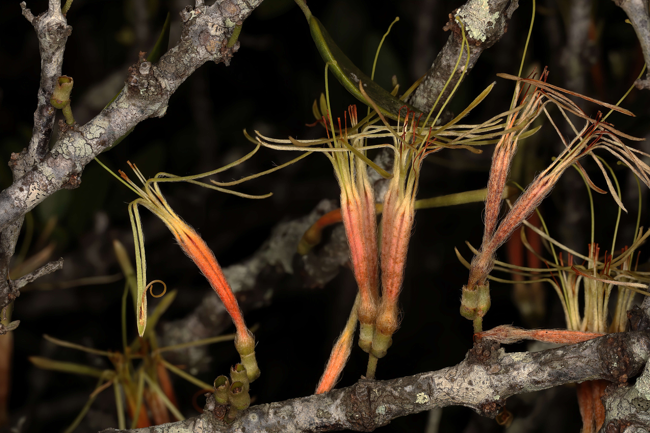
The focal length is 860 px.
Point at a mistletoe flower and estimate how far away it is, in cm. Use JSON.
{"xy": [193, 253], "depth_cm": 12.5}
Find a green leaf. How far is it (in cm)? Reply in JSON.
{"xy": [355, 75], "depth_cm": 12.6}
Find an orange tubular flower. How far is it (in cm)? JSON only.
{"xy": [397, 232], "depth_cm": 12.2}
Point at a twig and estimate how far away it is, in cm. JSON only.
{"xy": [38, 273], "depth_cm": 12.6}
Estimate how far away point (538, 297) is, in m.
0.172
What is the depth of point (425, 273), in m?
0.185
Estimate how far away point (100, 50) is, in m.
0.183
